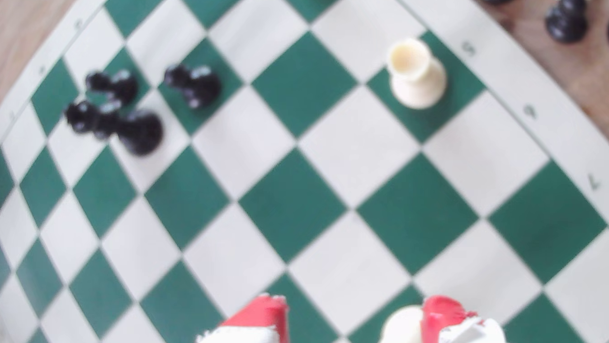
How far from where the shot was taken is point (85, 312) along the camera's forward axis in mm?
259

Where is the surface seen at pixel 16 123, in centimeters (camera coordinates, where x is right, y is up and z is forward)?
(-17.6, 3.1, 28.6)

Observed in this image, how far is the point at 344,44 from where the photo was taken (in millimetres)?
227

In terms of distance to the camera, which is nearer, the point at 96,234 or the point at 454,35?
the point at 454,35

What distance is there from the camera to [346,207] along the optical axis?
8.70 inches

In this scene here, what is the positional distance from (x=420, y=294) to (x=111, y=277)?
14.8cm

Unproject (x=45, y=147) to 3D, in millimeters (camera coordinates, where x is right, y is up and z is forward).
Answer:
(-147, 15, 276)

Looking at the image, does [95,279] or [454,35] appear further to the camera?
[95,279]

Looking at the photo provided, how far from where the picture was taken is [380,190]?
0.713 feet

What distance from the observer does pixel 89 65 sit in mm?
270

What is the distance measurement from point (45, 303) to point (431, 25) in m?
0.24

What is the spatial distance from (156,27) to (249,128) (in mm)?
78

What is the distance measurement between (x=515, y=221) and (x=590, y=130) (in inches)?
1.87

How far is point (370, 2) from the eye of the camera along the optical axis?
22.5 centimetres

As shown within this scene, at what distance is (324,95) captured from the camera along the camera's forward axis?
0.23 metres

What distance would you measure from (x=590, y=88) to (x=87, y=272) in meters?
0.25

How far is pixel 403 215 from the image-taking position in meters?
0.21

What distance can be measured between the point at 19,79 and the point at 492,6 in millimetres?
266

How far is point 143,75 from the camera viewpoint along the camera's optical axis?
0.843ft

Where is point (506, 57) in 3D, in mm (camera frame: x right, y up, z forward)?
(79, 46, 206)

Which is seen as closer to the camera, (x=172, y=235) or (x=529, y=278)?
(x=529, y=278)
